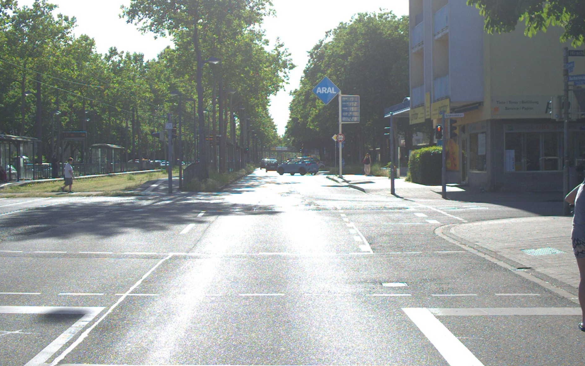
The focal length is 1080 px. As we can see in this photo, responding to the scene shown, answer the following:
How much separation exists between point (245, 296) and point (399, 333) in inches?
111

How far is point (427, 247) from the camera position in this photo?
18245mm

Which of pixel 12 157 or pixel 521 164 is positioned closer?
pixel 521 164

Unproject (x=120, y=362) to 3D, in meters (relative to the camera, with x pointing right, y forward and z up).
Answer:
(-1.29, 8.08, -1.33)

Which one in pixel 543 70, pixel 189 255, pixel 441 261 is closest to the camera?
pixel 441 261

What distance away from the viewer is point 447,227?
907 inches

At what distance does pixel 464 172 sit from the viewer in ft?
174

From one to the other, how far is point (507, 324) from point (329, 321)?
65.4 inches

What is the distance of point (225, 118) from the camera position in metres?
67.0

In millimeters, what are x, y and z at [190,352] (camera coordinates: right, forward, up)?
(-806, 8483, -1329)

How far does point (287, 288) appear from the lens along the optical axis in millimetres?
12591

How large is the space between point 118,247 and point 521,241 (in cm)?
681

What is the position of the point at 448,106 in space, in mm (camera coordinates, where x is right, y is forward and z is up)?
(6942, 47953, 3397)

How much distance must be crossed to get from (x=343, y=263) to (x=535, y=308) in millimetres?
5219

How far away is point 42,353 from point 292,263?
289 inches

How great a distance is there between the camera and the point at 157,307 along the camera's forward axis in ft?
36.1

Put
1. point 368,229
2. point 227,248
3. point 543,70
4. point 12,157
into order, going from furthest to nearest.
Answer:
point 12,157, point 543,70, point 368,229, point 227,248

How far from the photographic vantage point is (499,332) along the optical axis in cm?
963

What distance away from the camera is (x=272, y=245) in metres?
18.9

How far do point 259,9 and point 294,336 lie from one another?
4636 cm

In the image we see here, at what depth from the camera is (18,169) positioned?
212ft

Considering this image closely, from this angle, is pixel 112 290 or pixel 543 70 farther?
pixel 543 70
